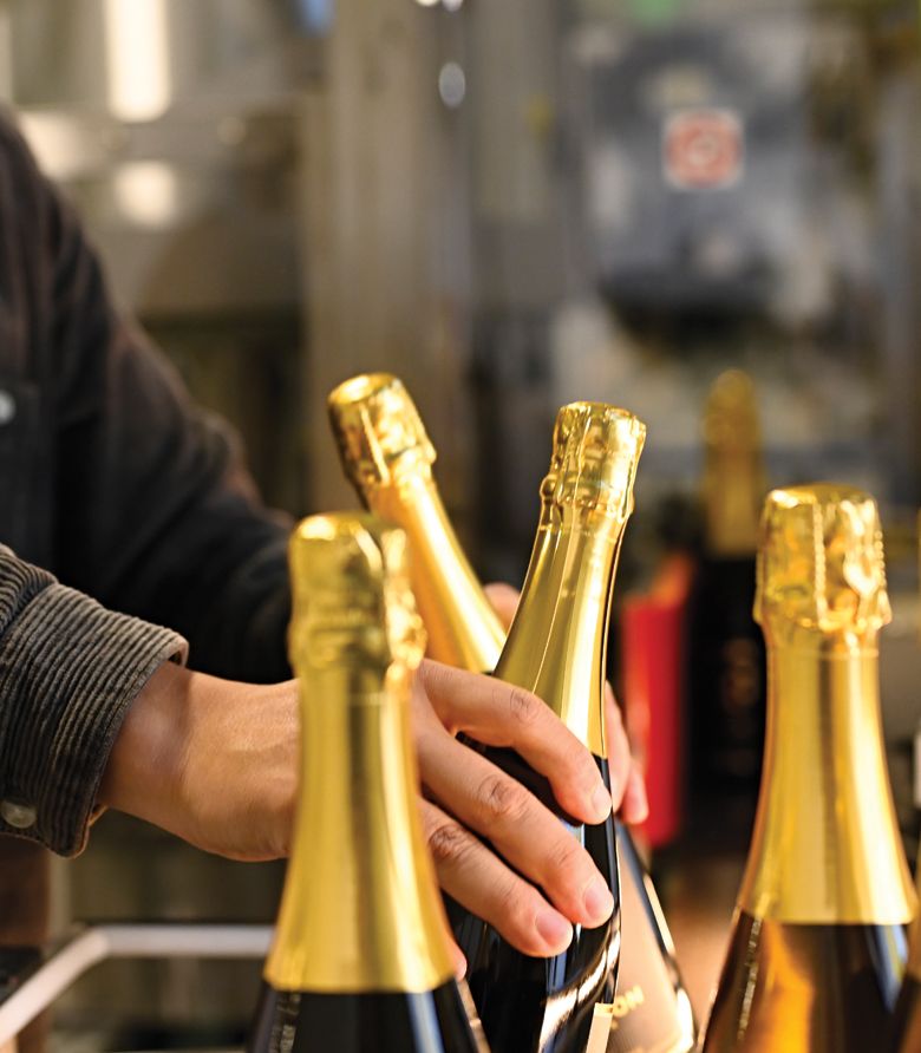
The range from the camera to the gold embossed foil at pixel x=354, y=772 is 22.9 in.
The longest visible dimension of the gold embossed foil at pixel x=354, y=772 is 4.9 in.
